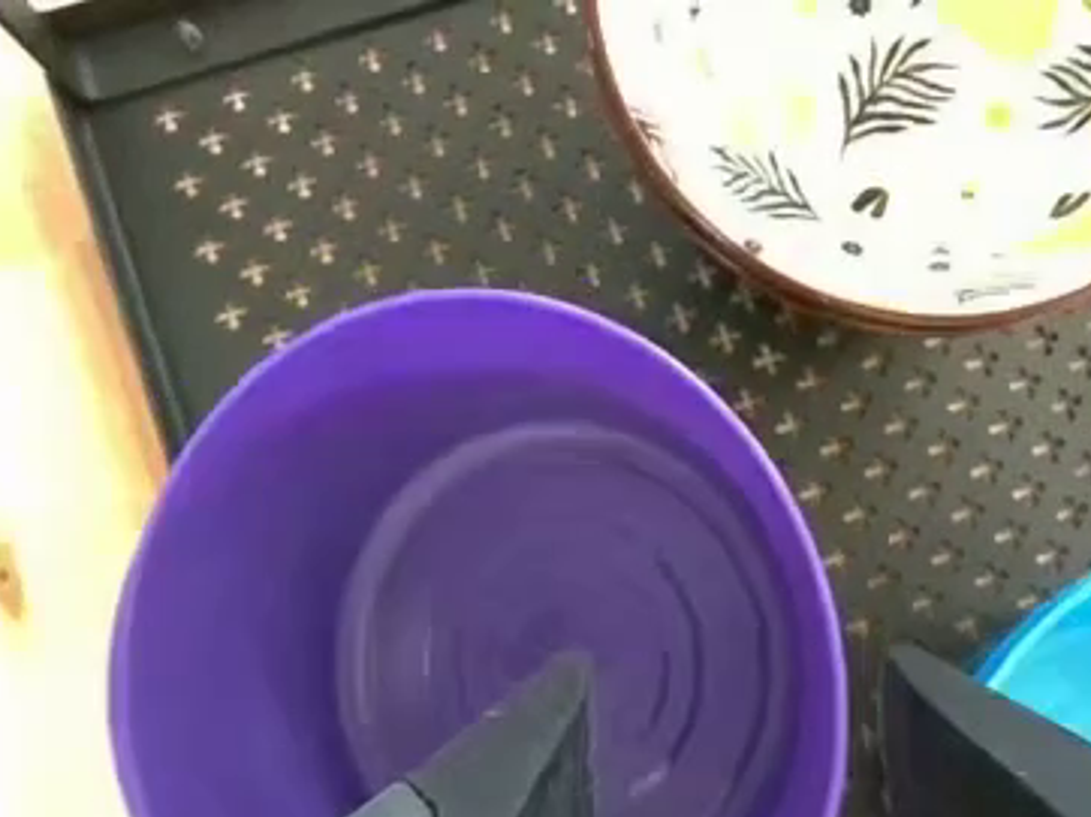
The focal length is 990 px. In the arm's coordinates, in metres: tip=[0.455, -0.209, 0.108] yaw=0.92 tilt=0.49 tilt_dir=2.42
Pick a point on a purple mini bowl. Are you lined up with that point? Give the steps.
Purple mini bowl: pixel (489, 631)
Where the gripper would land: (702, 684)
Offset right in the image ≈ -0.045 m
Offset up in the image ≈ 0.011 m
Image right, in the arm's axes = (cos(yaw), sin(yaw)) = (cos(0.92), sin(0.92)) = (0.606, 0.796)
Image up, in the arm's axes = (-sin(yaw), cos(yaw)) = (-0.796, 0.606)
Move = offset right × image right + offset up × image up = -0.045 × (0.606, 0.796) + 0.011 × (-0.796, 0.606) = (-0.036, -0.029) m
Goal = tip + move = (0.455, -0.209) + (-0.036, -0.029) = (0.419, -0.238) m
Distance to move = √((-0.036)² + (-0.029)²) = 0.046 m
Lined up (within 0.02 m)? 0.046 ≥ 0.02, so no
